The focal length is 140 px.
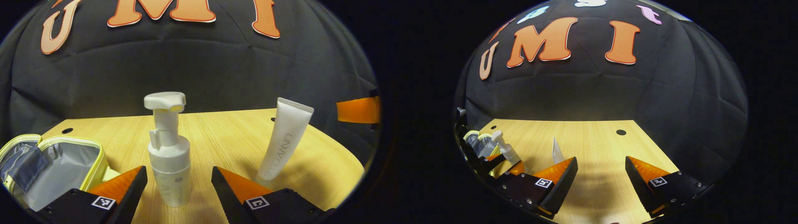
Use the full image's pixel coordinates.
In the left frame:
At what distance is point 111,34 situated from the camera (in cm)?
31.7

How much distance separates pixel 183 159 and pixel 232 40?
1.634ft

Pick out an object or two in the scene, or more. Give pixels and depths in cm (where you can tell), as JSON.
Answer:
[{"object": "small yellow suitcase", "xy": [55, 167]}, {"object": "wooden table", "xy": [213, 134], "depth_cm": 40.7}, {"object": "white tube", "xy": [285, 142], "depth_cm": 16.1}, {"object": "white pump bottle", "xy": [168, 158], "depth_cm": 11.1}]

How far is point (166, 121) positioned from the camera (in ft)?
0.351

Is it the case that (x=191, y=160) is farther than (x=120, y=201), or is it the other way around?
(x=191, y=160)

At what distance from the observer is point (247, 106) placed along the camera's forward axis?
1.981 ft

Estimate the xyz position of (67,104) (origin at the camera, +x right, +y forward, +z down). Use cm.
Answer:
(-60.3, 38.8, -4.7)

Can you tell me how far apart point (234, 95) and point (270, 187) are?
436 millimetres

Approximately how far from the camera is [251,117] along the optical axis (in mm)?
542

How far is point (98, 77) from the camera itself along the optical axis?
1.270ft

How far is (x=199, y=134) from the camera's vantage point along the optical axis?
40.2 cm

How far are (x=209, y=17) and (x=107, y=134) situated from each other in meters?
0.586

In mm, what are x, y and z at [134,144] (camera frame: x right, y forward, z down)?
(-182, 334, 103)

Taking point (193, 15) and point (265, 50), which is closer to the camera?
point (193, 15)

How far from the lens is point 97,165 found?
147mm

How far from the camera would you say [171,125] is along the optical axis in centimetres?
11.0

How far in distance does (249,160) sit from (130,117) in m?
0.470

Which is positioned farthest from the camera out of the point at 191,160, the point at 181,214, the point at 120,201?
the point at 191,160
